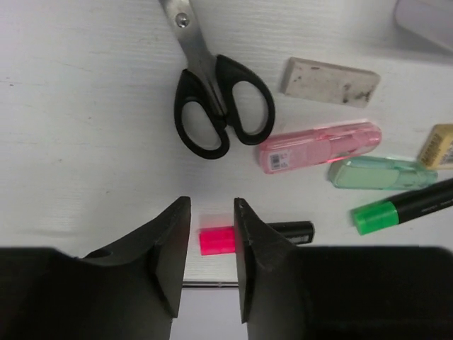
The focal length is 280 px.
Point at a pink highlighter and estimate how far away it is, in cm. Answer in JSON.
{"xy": [290, 151], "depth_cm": 19.0}
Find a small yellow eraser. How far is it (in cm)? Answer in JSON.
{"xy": [436, 155], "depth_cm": 20.0}
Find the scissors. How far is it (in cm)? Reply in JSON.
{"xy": [208, 81], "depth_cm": 16.5}
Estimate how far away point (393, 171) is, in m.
0.209
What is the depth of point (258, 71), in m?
0.167
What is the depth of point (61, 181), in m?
0.213
